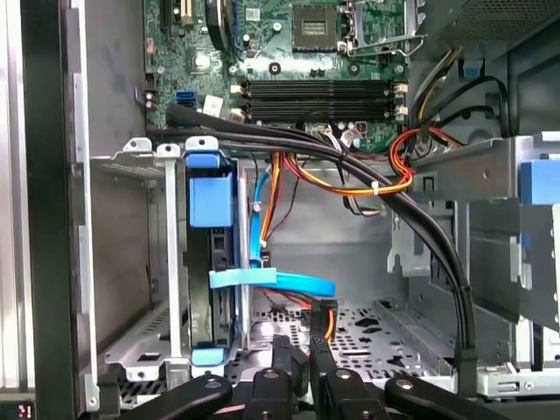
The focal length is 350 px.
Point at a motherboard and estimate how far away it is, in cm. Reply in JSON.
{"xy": [254, 61], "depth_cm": 32.1}
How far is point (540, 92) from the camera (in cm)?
30.1
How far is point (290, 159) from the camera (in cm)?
26.6
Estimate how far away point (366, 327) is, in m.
0.288
